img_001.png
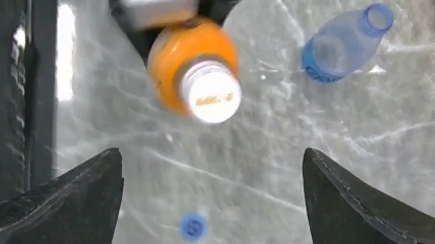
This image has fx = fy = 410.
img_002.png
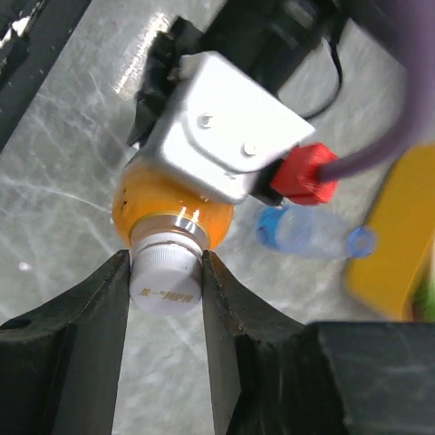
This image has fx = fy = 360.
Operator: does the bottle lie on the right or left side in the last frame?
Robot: Right
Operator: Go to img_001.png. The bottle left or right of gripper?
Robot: Right
